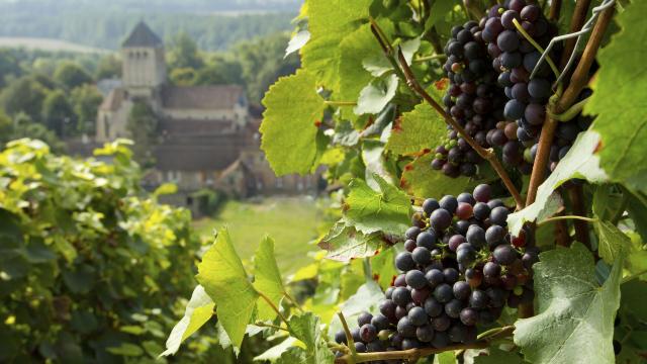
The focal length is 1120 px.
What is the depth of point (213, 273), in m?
0.834
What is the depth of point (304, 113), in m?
0.859
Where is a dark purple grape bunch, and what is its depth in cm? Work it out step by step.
Pixel: (451, 277)
Opposite edges: (358, 350), (507, 212)
Size in the image = √((507 − 358)² + (350 − 212)²) = 203 px
Physical size ≈ 15.0 cm
Distance = focal length × physical size ÷ size in the image = 1120 × 15.0 ÷ 203 = 82.8 cm
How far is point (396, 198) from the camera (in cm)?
83.7
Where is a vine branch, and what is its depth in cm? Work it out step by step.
Pixel: (442, 112)
Opposite edges: (371, 19), (523, 207)
Size in the image = √((523 − 371)² + (207 − 19)²) = 242 px
Physical size ≈ 18.0 cm
Distance = focal length × physical size ÷ size in the image = 1120 × 18.0 ÷ 242 = 83.3 cm
